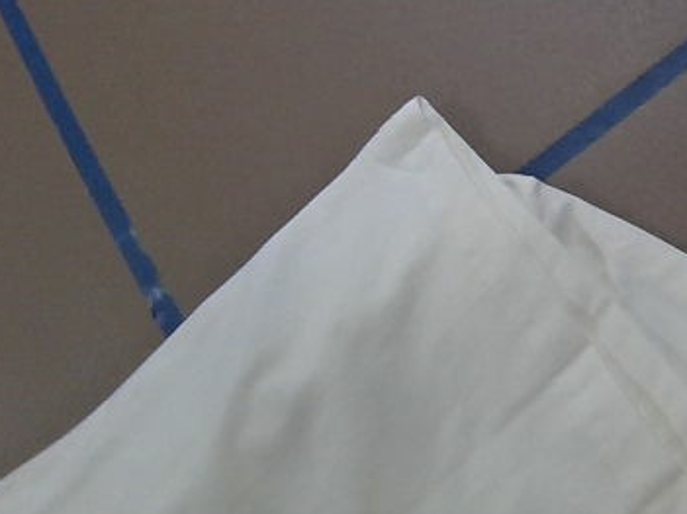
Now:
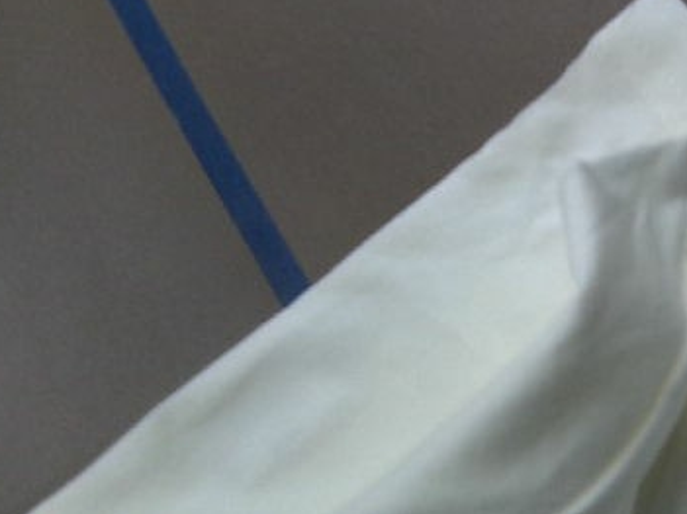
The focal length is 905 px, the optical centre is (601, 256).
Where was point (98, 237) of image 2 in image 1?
[3, 218]
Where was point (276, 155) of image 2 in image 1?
[123, 158]
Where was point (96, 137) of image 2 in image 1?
[10, 158]
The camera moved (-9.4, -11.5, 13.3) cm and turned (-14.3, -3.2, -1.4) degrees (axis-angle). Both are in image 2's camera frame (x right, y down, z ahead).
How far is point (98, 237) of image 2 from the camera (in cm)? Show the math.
In image 1: (3, 218)
Lens distortion: small
Corrected for the turn = (3, 218) rotated by (14.3, 3.2, 1.4) degrees = (53, -25)
Disparity in y = -25 - 237 = -262 px
Pixels from centre = -25 - 256 = -281 px
Depth = (focal length * move down - pixels from centre * move ahead) / disparity = (905 * (-11.5) - (-281) * 13.3) / (-262) = (-10407.5 - (-3737.3)) / (-262) = -6670.2 / (-262) = 25.5 cm
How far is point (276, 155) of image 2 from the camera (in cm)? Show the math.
In image 1: (123, 158)
Lens distortion: small
Corrected for the turn = (123, 158) rotated by (14.3, 3.2, 1.4) degrees = (164, -87)
Disparity in y = -87 - 155 = -242 px
Pixels from centre = -87 - 256 = -343 px
Depth = (focal length * move down - pixels from centre * move ahead) / disparity = (905 * (-11.5) - (-343) * 13.3) / (-242) = (-10407.5 - (-4561.9)) / (-242) = -5845.6 / (-242) = 24.2 cm
